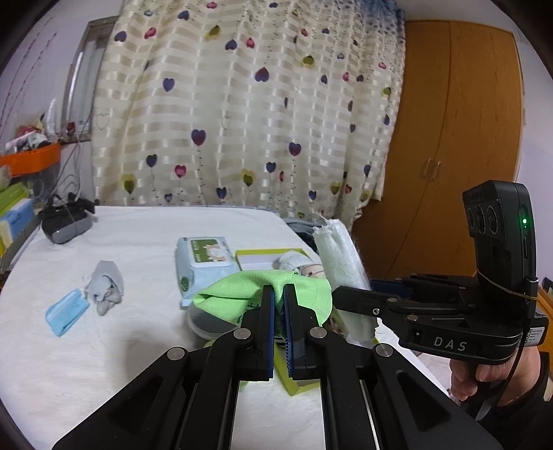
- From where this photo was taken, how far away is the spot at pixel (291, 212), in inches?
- 42.2 in.
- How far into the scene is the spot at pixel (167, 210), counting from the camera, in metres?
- About 0.550 m.
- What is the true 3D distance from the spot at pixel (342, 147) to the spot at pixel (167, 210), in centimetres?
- Straight line: 83.9 cm.
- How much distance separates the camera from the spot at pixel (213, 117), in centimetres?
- Depth: 63.9 cm.
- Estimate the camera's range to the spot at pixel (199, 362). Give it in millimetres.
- I'd say 66 mm.
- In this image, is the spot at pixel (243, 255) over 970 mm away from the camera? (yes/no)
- No
